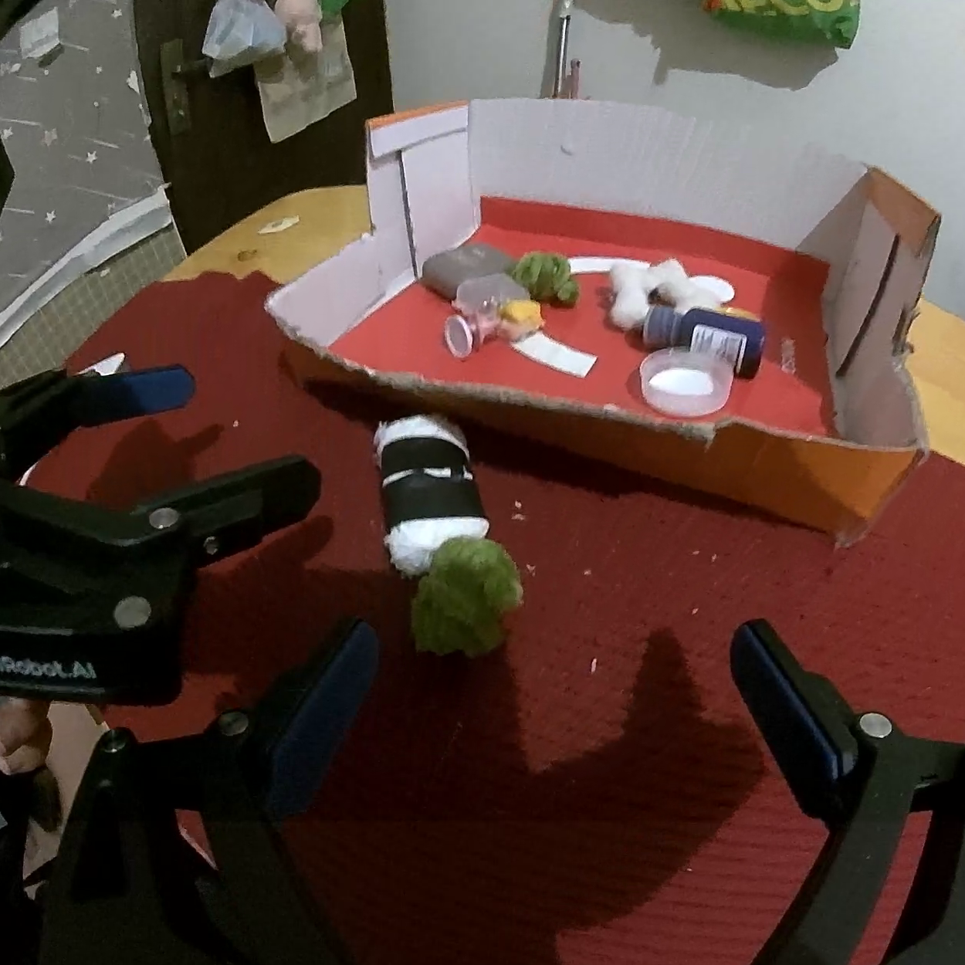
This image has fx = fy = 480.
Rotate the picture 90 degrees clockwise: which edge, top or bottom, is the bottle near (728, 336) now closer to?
bottom
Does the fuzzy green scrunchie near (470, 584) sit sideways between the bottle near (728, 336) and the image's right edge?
no
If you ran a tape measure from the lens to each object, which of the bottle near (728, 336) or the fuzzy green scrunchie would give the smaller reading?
the fuzzy green scrunchie
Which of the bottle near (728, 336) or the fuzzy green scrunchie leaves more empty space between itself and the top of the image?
the fuzzy green scrunchie
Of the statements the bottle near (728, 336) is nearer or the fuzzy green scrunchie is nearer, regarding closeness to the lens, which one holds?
the fuzzy green scrunchie is nearer
